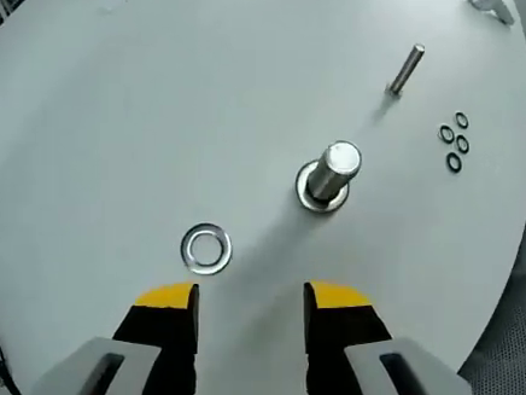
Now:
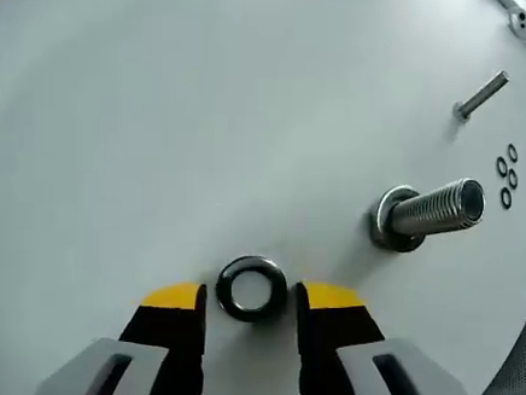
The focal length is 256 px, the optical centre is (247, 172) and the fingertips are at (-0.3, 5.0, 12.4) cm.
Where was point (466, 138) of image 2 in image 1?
[401, 113]
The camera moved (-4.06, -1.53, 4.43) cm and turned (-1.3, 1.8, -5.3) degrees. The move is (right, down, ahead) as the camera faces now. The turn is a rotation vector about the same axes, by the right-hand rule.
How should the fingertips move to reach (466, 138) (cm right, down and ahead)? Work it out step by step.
Match in image 1: (401, 113)
Lens distortion: too large to triangulate
Depth by eye ≈ 14.7 cm
Right of the camera ≈ 17.5 cm
Down from the camera ≈ -2.7 cm
Offset = (right, down, depth) − fingertips = (17.5, -2.7, 14.7) − (-0.3, 5.0, 12.4) = (17.8, -7.7, 2.3) cm
Between the fingers? no
